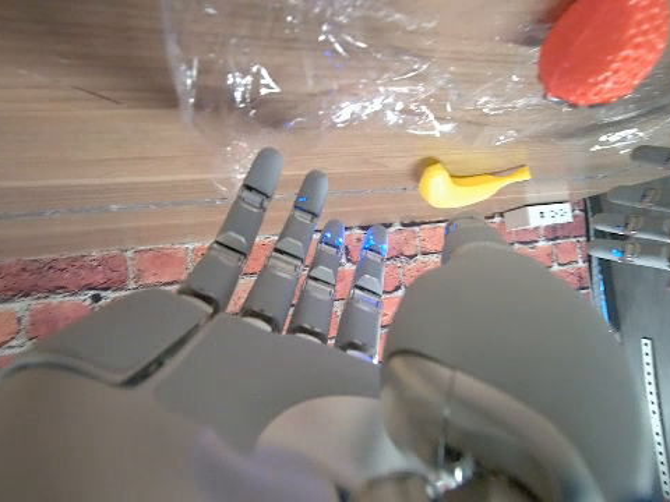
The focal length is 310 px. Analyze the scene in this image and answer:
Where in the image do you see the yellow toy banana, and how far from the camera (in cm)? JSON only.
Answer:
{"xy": [472, 181], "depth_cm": 38.8}

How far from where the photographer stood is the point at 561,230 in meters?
0.875

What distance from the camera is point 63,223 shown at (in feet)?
1.128

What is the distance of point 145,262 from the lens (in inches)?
21.62

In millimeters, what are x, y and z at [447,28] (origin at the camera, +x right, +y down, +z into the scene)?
(49, -89, 138)

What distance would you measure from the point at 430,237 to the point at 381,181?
16.40 inches

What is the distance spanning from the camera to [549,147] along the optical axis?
323mm

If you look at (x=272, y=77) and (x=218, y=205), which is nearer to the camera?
(x=272, y=77)

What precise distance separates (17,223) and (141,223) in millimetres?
111

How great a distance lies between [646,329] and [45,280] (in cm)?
241.2

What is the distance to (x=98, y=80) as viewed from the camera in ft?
0.452

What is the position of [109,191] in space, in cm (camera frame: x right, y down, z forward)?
(-19.5, -4.7, 26.9)

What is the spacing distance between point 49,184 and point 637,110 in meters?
0.472

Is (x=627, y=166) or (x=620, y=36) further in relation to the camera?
(x=627, y=166)

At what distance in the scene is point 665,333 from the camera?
154.8 centimetres

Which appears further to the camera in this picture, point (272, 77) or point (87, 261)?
point (87, 261)

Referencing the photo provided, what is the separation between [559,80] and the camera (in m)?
0.138

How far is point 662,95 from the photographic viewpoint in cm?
23.8
